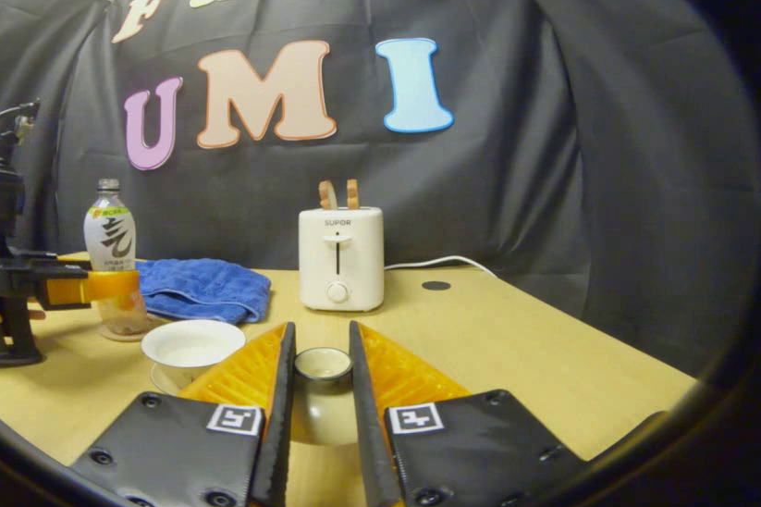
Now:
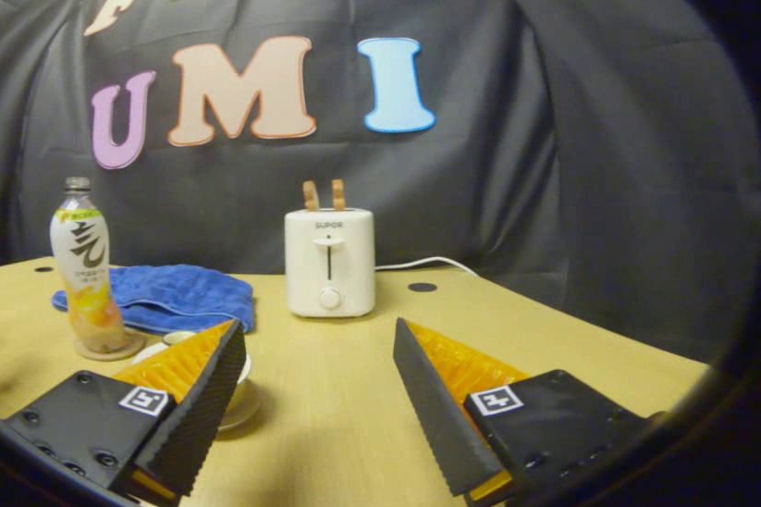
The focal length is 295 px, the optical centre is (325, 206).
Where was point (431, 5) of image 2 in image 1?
[446, 3]
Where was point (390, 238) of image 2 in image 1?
[410, 237]
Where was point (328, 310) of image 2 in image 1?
[336, 303]
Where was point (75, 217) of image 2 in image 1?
[105, 214]
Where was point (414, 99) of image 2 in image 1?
[432, 99]
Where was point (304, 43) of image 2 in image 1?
[323, 47]
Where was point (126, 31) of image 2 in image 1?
[152, 39]
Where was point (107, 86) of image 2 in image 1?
[138, 92]
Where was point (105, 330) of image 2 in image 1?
[128, 314]
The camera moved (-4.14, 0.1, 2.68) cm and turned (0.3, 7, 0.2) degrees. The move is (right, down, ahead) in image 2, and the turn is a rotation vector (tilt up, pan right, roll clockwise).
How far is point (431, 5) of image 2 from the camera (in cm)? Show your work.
In image 1: (446, 3)
Lens distortion: too large to triangulate
Depth ≈ 74.8 cm
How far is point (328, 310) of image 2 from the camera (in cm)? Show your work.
In image 1: (336, 303)
Lens distortion: too large to triangulate
Depth ≈ 43.0 cm
